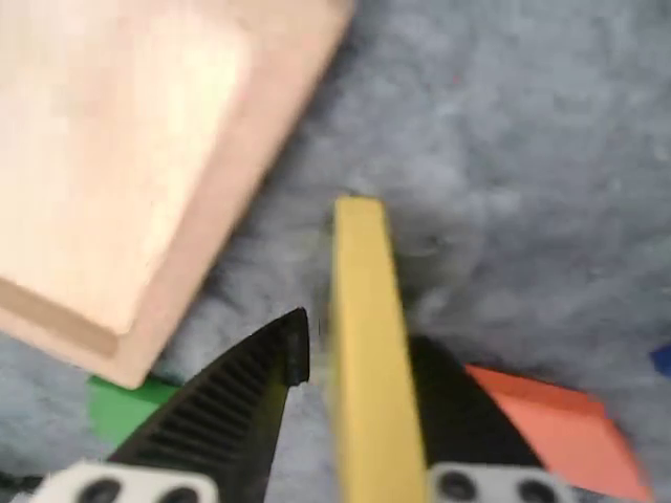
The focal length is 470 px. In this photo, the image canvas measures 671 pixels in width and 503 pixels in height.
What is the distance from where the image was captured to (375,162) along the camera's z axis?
0.09 meters

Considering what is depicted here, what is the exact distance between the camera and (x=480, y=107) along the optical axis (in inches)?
3.17

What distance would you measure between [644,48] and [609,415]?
0.09 m

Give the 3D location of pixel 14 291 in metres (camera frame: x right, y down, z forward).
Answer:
(-0.089, 0.011, 0.127)

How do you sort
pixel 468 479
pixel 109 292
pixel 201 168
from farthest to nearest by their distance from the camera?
pixel 109 292 > pixel 201 168 > pixel 468 479

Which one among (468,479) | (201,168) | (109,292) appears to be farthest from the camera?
(109,292)

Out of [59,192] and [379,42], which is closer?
[379,42]

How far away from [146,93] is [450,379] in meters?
0.08

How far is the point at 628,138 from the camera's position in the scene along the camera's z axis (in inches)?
3.14

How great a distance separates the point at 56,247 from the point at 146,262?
0.076 feet

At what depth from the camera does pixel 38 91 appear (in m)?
0.09

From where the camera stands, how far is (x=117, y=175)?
99mm

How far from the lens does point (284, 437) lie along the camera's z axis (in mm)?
157

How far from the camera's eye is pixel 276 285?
4.50 inches

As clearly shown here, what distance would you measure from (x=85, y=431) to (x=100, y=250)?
100 millimetres

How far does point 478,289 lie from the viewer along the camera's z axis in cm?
10.5

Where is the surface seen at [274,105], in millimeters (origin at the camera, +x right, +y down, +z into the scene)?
(-12, -24, 78)

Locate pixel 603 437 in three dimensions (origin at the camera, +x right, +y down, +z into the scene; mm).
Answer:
(62, 45, 114)

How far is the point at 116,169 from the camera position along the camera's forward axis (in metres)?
0.10

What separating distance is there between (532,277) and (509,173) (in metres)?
0.03

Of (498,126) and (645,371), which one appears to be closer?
(498,126)

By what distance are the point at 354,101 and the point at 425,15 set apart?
0.058 feet
